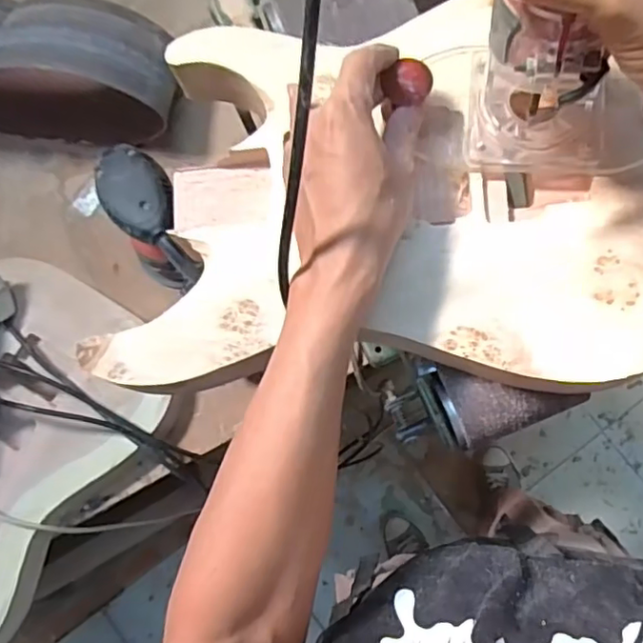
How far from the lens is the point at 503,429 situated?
0.419 meters

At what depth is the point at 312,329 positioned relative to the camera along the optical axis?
350mm

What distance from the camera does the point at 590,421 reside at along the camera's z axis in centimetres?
128.3

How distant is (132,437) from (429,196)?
44.5 centimetres

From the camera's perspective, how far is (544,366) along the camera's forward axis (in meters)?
0.373

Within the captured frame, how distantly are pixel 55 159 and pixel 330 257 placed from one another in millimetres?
628

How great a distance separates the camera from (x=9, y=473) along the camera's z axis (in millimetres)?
702

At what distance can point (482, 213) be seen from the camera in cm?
41.0

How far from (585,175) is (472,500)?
3.406 feet

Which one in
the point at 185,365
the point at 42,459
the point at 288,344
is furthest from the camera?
the point at 42,459

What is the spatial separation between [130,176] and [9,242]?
276 millimetres

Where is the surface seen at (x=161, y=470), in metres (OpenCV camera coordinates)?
(-0.191, 0.187, 0.724)

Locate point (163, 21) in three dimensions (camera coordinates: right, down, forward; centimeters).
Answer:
(-19.7, -37.8, 89.1)

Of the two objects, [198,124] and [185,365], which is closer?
[185,365]

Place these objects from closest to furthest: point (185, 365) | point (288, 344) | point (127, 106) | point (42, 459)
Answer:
point (288, 344) → point (185, 365) → point (42, 459) → point (127, 106)

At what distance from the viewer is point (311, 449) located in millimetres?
337

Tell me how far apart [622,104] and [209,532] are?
37.8 centimetres

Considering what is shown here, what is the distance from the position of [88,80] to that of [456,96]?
484 millimetres

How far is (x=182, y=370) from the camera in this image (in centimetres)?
41.9

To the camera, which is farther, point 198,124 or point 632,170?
point 198,124

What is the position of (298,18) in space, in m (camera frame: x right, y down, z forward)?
(-0.013, -0.240, 0.544)

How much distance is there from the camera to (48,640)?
133.5 cm
